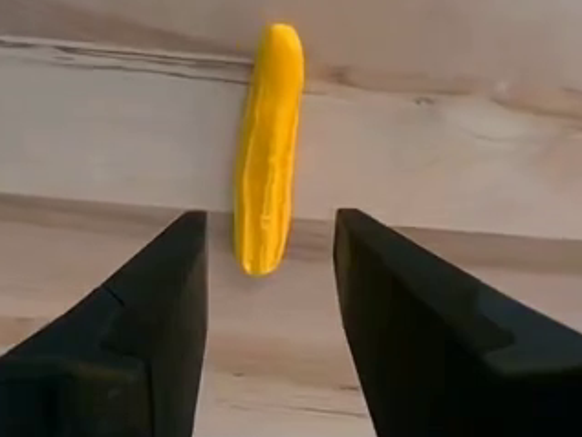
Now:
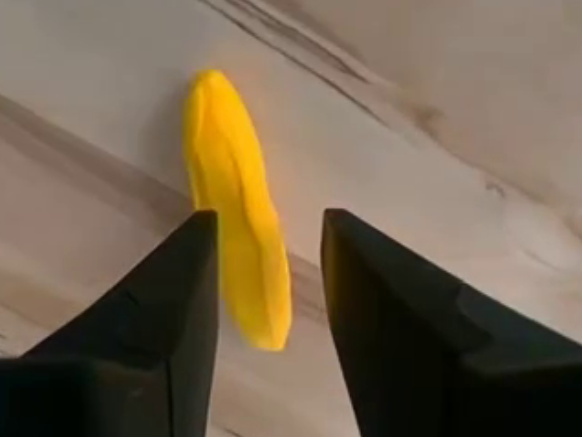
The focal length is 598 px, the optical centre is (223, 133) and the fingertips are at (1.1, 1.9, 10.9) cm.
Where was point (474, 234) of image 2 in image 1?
[430, 143]
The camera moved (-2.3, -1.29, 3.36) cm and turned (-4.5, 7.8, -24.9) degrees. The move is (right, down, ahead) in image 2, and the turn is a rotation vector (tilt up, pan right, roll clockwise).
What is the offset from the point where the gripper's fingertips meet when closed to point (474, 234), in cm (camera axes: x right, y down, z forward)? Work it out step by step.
In image 1: (430, 143)
Lens distortion: small
Corrected for the turn = (430, 143) rotated by (4.5, -7.8, 24.9) degrees = (332, 164)
Shift in x = 332 - 474 = -142 px
Pixels from centre = 332 - 223 = 109 px
Depth = (focal length * move right - pixels from centre * move ahead) / shift = (598 * (-2.3) - 109 * 3.36) / (-142) = (-1375.4 - 366.24) / (-142) = -1741.64 / (-142) = 12.3 cm
Right of the camera = (x - centre x) * depth / focal length = (474 - 223) * 12.3 / 598 = 5.2 cm
Down from the camera = (y - centre y) * depth / focal length = (234 - 133) * 12.3 / 598 = 2.1 cm
From the fingertips = (right, down, depth) - fingertips = (5.2, 2.1, 12.3) - (1.1, 1.9, 10.9) = (4.1, 0.2, 1.4) cm
Would closing now pinch that exact spot? maybe
